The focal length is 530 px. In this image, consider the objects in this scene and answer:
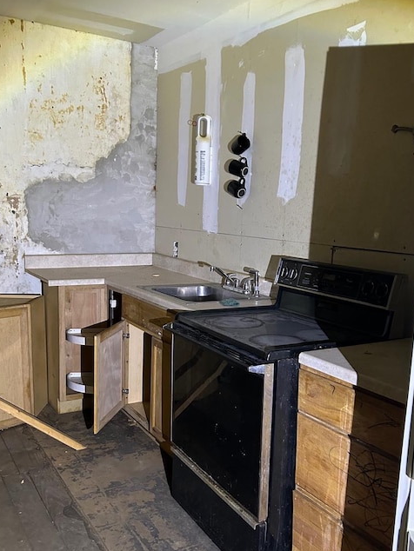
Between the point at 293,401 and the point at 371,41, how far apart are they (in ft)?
4.90

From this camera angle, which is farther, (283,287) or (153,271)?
(153,271)

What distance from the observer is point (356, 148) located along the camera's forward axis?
225cm

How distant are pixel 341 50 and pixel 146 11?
4.57 feet

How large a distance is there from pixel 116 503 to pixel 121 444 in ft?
2.01

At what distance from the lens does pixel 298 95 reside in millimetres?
2576

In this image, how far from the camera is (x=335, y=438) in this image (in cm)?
158

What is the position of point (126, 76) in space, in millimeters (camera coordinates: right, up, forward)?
(-572, 1425, 3856)

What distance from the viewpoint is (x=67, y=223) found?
3763 mm

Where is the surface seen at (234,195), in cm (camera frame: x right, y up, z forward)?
(16, 46, 303)

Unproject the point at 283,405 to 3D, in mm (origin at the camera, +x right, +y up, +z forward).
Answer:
(257, -434, 1728)

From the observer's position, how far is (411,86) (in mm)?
1994

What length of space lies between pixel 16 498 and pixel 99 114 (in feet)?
8.42

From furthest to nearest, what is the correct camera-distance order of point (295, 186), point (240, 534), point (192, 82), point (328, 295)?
point (192, 82)
point (295, 186)
point (328, 295)
point (240, 534)

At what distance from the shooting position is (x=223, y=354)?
1.88m

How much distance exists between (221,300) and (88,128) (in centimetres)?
173

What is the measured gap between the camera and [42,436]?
306 cm

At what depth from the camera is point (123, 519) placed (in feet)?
7.37

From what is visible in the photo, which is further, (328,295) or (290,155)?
(290,155)

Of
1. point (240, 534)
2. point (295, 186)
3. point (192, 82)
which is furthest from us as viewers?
point (192, 82)

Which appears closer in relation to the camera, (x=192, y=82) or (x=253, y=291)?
(x=253, y=291)

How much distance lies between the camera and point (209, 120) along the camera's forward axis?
328 cm

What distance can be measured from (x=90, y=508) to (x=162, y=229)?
2159 millimetres
